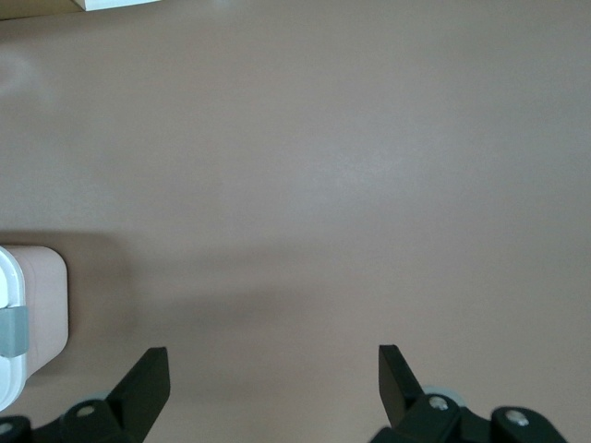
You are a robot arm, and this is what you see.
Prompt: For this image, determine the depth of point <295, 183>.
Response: 595 mm

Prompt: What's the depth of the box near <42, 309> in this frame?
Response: 524 mm

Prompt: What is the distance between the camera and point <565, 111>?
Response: 576 mm

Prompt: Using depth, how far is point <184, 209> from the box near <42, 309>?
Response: 253 mm

